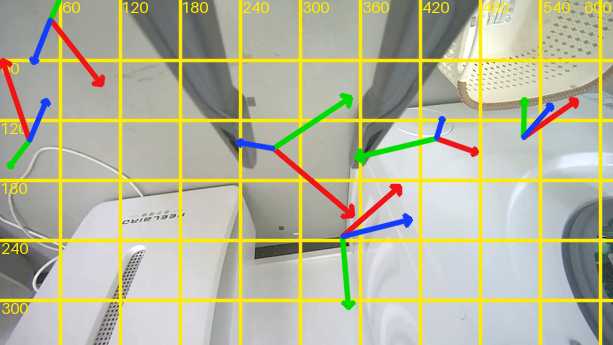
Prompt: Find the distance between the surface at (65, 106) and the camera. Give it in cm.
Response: 44.4

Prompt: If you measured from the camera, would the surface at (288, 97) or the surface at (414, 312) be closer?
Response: surface at (414, 312)

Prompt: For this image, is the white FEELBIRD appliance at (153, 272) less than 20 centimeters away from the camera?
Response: No.

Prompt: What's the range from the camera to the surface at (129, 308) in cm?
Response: 37.8

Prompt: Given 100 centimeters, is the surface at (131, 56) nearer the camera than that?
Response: Yes.

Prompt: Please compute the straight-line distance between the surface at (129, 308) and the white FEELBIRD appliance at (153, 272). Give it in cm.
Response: 6.4

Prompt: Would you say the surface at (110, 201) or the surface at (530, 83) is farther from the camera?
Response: surface at (110, 201)

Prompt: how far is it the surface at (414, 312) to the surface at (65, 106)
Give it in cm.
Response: 71.4

